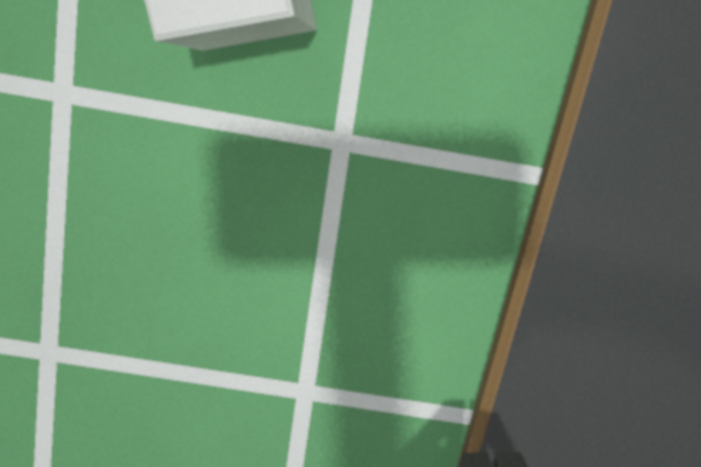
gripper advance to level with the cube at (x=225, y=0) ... 0.9 in.
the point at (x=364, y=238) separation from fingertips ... 1.8 in.
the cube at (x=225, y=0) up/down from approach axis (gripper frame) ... 2.7 in up.
